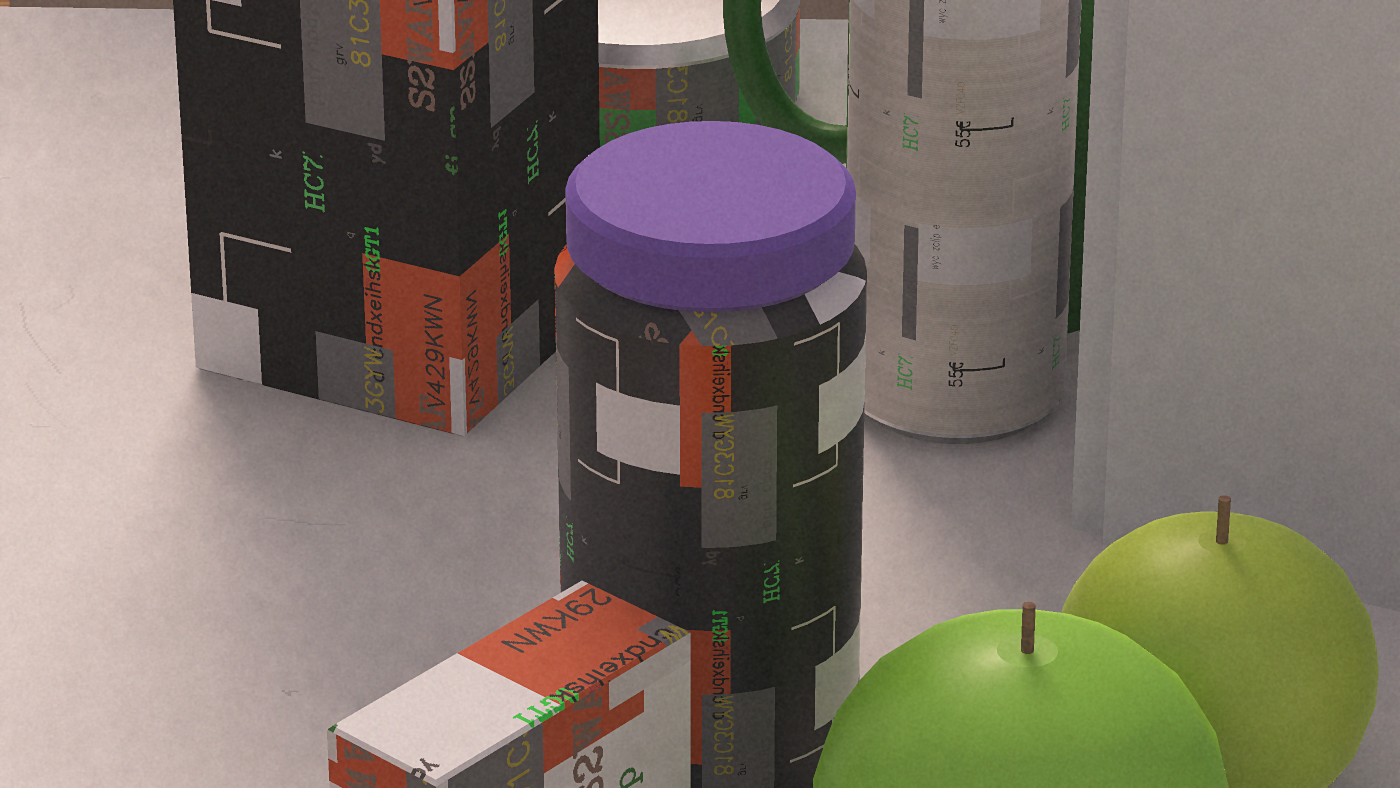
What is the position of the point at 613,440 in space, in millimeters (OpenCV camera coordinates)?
(-17, 9, 929)

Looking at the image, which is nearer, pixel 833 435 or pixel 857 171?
pixel 833 435

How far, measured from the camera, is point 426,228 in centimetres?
109.1

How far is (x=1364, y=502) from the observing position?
1.038 metres

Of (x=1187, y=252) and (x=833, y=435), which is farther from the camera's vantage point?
(x=1187, y=252)

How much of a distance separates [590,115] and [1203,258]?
18.0 centimetres

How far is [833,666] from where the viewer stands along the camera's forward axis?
3.157 ft

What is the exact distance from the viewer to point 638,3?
124.4 centimetres

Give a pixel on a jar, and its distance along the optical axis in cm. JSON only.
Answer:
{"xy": [720, 424], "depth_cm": 91.9}

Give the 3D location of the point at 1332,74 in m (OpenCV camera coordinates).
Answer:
(0.134, -0.068, 0.993)

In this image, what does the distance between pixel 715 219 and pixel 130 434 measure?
249 mm

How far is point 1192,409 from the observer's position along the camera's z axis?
3.430ft

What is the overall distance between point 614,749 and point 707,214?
0.349ft

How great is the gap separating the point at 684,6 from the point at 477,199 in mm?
168

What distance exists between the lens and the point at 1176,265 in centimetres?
103.0

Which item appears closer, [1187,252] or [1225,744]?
[1225,744]

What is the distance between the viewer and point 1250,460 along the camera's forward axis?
1.045 m

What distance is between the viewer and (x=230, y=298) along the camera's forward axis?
1.128m
